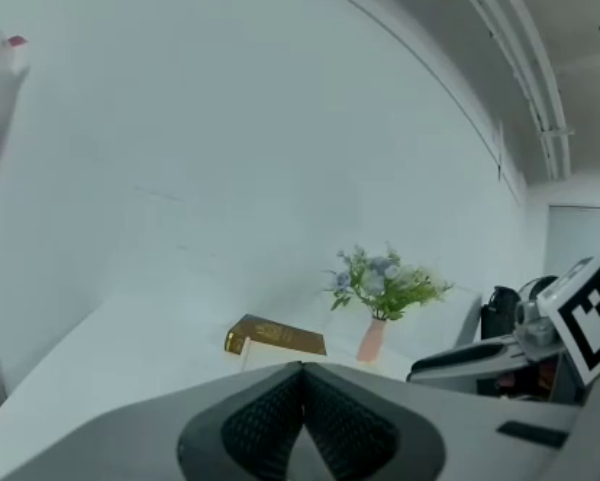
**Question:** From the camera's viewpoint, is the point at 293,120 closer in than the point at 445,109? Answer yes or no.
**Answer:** Yes.

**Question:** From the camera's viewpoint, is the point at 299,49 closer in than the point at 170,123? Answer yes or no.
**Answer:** No.

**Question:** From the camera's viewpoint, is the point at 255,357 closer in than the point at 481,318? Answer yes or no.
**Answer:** Yes.

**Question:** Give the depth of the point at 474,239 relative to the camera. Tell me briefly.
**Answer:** Close to 122.6 centimeters.

